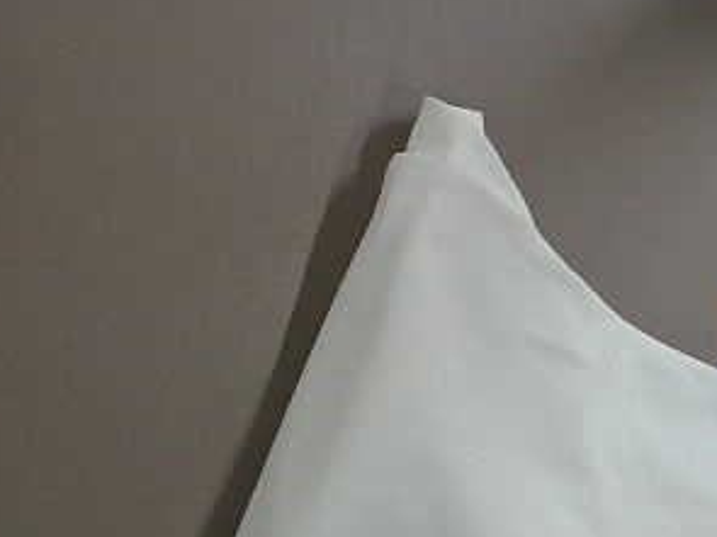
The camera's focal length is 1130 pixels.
Q: Which of the two, pixel 10,57 or pixel 633,256, is further from the camera?
A. pixel 10,57 B. pixel 633,256
A: B
Q: For this image, determine the depth of pixel 589,475.
A. 0.380 metres B. 0.565 metres C. 0.256 metres
A: A
Q: Let me know the depth of pixel 443,249.
A. 0.193 metres B. 0.052 metres C. 0.370 metres D. 0.100 metres
A: C
Q: distance camera pixel 122,212
A. 0.177 metres B. 0.319 metres C. 0.573 metres
A: B
Q: Report the point-to-point distance between pixel 122,212 and pixel 190,494.
A. 0.079 metres B. 0.166 metres C. 0.114 metres
A: A
Q: Please determine how far apart pixel 589,475 and pixel 633,256 are.
A. 0.026 metres B. 0.084 metres C. 0.047 metres
A: B
Q: Checking: how far is pixel 190,494 from my camera right now?
A. 0.930 metres B. 0.449 metres C. 0.312 metres D. 0.646 metres
A: C
Q: What is the distance between pixel 10,57 and pixel 397,443, measured point to point?
A. 0.157 metres B. 0.220 metres
A: A
